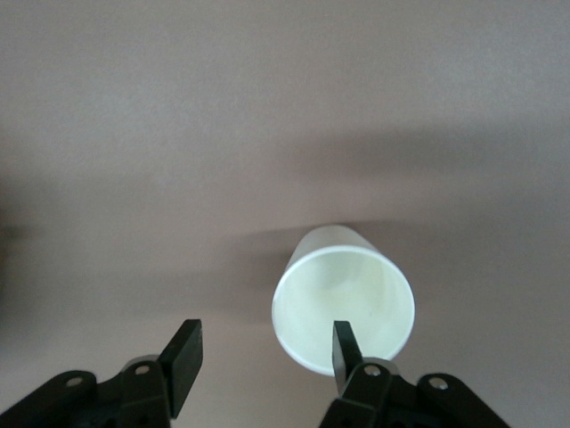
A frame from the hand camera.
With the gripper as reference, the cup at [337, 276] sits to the right.
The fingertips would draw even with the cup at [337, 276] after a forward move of 10.5 cm.
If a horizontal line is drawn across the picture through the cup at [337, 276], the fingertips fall below it.
